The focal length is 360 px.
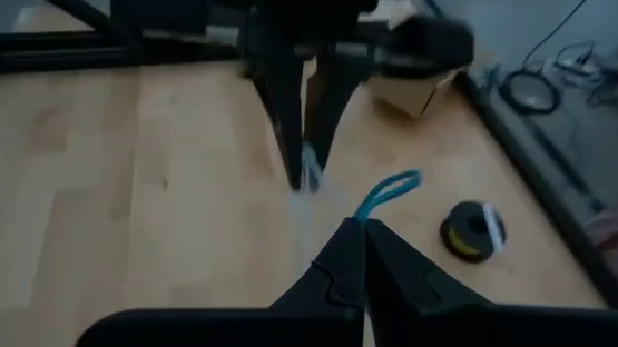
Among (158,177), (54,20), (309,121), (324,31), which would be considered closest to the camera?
(324,31)

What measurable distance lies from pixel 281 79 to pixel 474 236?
321 millimetres

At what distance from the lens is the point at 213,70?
0.592m

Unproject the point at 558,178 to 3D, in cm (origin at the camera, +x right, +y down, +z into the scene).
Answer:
(105.6, 2.1, 147.5)

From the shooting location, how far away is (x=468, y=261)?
0.420 m

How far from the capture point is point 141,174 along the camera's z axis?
46.0 centimetres

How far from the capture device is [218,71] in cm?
59.3

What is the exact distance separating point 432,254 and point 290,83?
31.5cm

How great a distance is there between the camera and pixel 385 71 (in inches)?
9.26

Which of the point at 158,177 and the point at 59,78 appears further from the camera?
the point at 59,78

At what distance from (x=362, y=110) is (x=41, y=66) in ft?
1.601

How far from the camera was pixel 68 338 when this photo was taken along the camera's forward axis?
34.2 cm

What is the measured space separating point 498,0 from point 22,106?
278.9cm

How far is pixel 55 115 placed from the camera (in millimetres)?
507

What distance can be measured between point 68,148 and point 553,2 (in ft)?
10.110

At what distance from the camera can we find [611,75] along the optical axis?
1955mm

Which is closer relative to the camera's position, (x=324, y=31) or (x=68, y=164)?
(x=324, y=31)

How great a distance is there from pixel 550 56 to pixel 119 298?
246.1 centimetres

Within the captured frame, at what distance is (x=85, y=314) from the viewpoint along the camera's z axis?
1.168ft

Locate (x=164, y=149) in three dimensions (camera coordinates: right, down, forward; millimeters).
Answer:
(-191, -32, 486)

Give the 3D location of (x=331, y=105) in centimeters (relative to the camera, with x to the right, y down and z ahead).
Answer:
(1.3, -3.8, 20.0)

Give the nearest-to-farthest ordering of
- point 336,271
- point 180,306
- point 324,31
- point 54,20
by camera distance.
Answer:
point 336,271
point 324,31
point 180,306
point 54,20

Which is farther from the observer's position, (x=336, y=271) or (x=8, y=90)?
(x=8, y=90)
